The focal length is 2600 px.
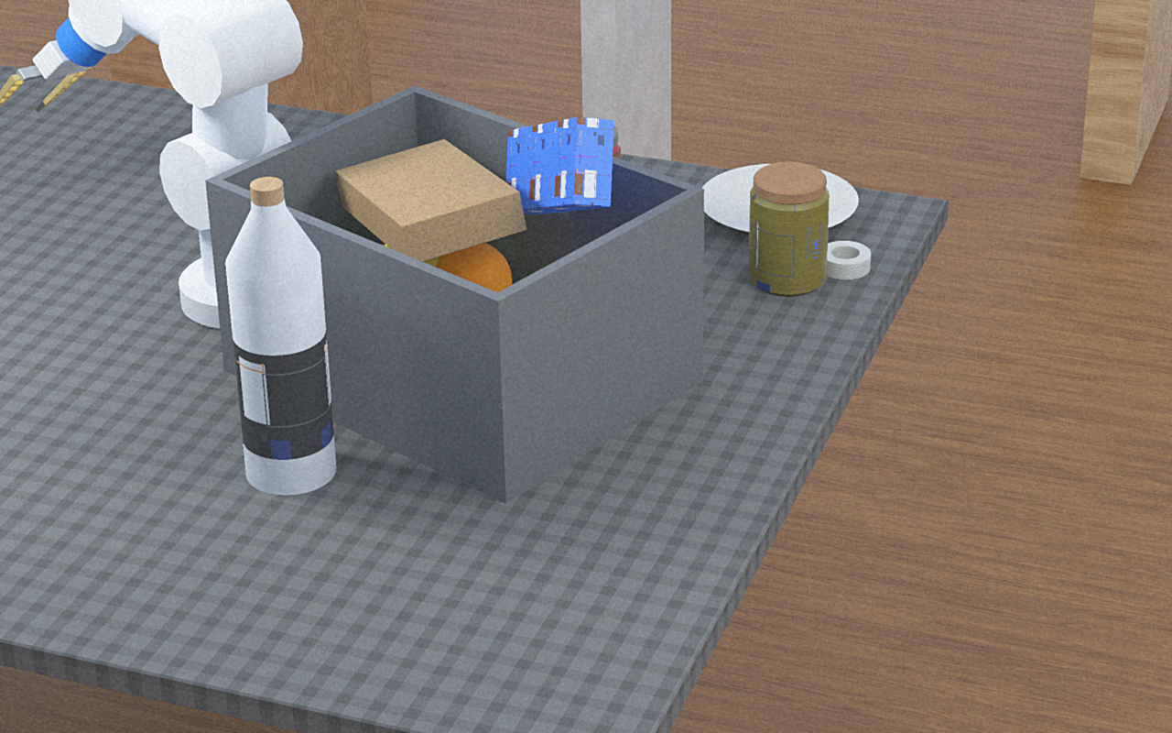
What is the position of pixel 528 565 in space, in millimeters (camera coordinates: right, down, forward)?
(-53, 183, 2394)

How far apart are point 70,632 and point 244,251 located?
381 millimetres

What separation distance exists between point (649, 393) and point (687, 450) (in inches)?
3.22

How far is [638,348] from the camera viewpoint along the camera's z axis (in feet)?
8.44

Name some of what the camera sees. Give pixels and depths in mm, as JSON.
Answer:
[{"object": "jar", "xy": [788, 229], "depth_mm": 2786}]

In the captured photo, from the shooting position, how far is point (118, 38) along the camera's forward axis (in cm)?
286.2

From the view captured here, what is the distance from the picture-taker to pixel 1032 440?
12.365 ft

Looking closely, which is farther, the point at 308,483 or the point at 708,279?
the point at 708,279

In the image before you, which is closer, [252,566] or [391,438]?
[252,566]

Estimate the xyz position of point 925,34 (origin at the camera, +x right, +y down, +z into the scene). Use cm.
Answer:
(66.2, -64.8, 507.6)

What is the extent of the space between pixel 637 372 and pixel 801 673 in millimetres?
836

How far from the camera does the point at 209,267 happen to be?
2.79 metres

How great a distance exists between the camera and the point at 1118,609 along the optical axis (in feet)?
11.16

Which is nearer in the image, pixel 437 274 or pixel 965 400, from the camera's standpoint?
pixel 437 274

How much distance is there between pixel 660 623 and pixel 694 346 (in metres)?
0.42

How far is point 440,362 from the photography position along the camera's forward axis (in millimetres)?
2467

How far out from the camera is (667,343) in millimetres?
2606

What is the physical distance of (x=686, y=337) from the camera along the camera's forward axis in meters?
2.63
